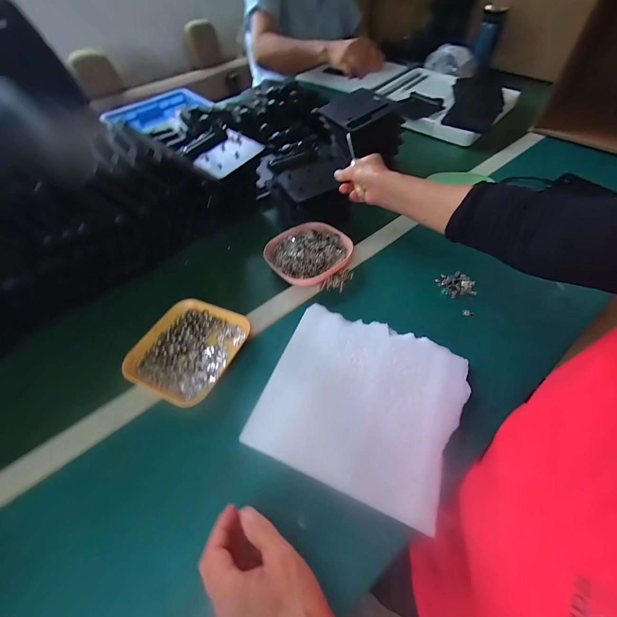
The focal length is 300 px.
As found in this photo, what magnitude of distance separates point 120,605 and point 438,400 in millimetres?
396

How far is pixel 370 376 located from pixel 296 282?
0.18m

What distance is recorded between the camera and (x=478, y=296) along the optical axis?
471mm

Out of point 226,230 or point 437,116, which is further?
point 437,116

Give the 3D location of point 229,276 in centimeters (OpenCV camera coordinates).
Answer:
(-15.5, -6.2, 58.7)

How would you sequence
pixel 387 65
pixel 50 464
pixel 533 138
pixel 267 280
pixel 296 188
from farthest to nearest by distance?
pixel 387 65 > pixel 533 138 > pixel 267 280 > pixel 296 188 > pixel 50 464

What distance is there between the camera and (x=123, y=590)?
0.988ft

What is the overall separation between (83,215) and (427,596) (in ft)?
2.18

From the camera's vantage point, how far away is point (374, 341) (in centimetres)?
42.3

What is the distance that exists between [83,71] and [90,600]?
183.9cm

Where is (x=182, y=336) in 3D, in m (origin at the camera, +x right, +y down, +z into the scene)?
(-0.189, 0.042, 0.447)

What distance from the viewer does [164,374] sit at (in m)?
0.41

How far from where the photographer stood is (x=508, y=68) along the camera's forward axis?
1046 mm

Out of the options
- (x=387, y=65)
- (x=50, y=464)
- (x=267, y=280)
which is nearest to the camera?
(x=50, y=464)

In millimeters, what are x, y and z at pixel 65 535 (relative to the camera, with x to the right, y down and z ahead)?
(-262, 245, 322)

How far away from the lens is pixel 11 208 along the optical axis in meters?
0.38

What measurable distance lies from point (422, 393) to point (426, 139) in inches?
27.21

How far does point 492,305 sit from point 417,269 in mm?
125

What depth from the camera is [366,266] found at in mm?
510

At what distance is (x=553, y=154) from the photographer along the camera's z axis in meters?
0.69

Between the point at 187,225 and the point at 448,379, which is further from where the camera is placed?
the point at 187,225

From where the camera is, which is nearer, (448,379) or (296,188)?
(448,379)

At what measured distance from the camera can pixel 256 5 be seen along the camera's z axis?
0.83 meters
